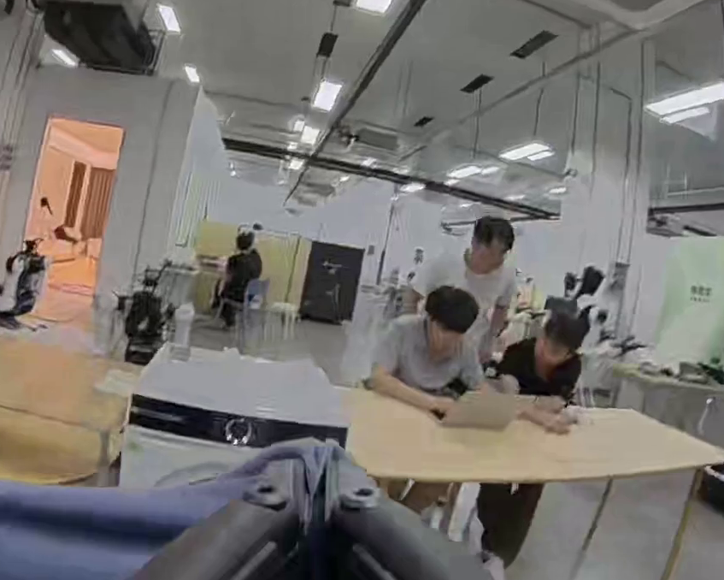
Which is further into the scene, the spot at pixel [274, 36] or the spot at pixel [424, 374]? the spot at pixel [274, 36]
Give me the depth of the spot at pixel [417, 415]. 180 cm
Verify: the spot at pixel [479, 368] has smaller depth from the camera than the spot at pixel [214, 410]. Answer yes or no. no
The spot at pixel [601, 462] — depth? 155 cm
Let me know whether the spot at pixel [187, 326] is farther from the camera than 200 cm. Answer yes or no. yes
